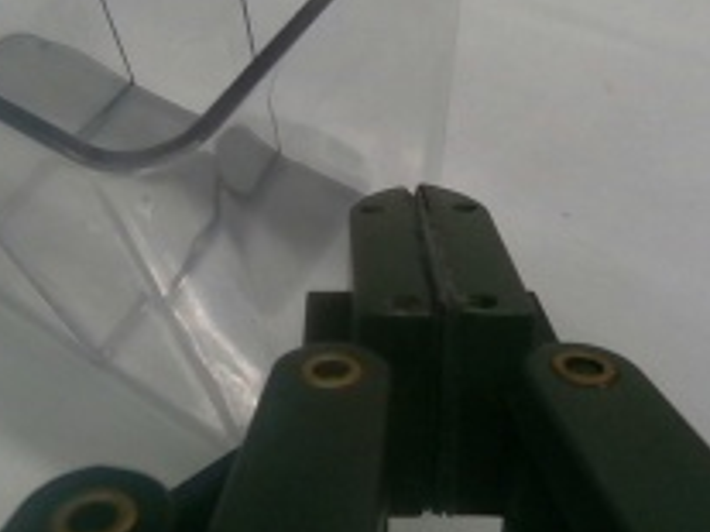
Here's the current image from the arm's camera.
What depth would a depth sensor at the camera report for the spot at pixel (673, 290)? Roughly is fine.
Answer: The depth is 15 cm.
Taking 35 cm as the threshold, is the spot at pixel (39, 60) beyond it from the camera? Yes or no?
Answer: no
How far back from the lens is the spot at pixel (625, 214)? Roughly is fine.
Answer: 16 cm from the camera.
